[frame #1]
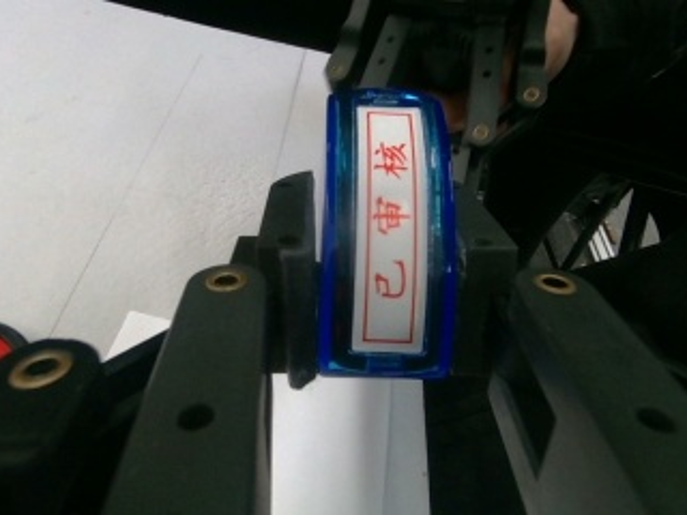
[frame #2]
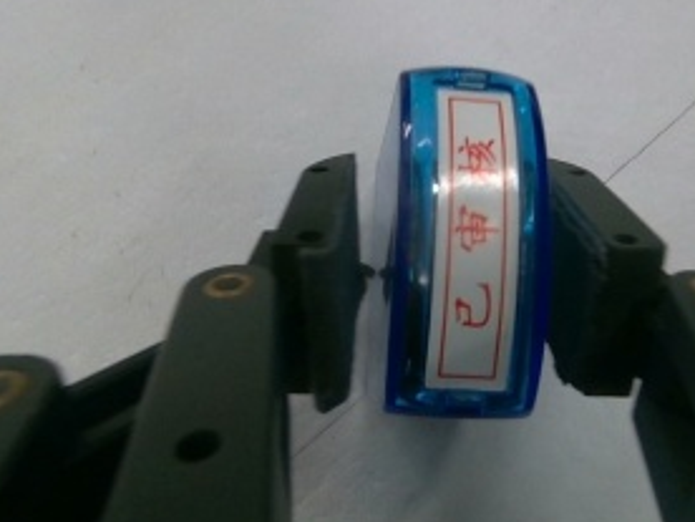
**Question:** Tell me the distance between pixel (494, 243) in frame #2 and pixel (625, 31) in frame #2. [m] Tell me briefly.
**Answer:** Somewhere around 0.096 meters.

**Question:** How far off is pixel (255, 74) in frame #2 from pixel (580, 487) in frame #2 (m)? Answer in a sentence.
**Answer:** They're about 0.118 meters apart.

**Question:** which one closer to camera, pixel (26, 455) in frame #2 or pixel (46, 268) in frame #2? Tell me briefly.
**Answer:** Should be pixel (26, 455) in frame #2.

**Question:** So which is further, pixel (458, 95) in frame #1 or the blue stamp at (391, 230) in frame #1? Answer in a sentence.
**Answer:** Pixel (458, 95) in frame #1 is further.

